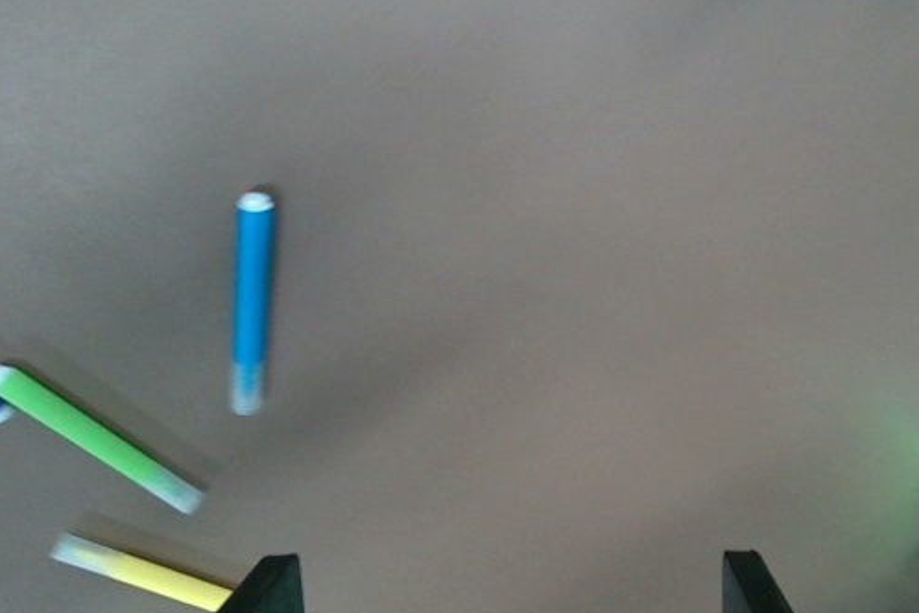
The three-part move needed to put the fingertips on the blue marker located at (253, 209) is 0.140 meters left, 0.084 meters up and 0.205 meters forward.
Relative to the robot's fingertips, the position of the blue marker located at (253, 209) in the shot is higher.
